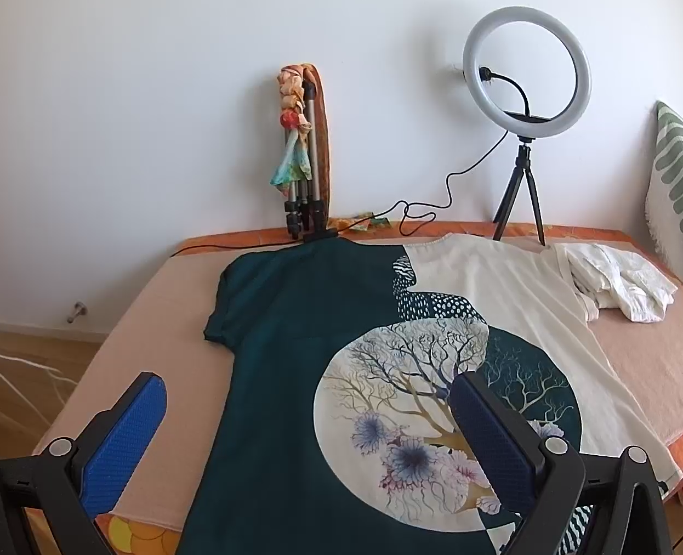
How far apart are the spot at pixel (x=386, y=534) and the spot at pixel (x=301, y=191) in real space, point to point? 0.531 m.
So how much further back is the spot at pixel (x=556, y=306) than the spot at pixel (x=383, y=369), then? 0.063 m.
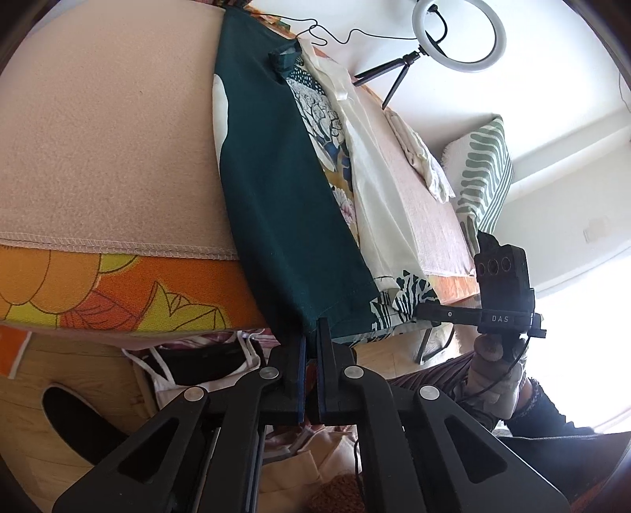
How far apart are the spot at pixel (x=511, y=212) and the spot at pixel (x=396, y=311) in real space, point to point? 1.716 m.
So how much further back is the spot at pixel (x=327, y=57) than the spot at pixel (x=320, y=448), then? 0.122 m.
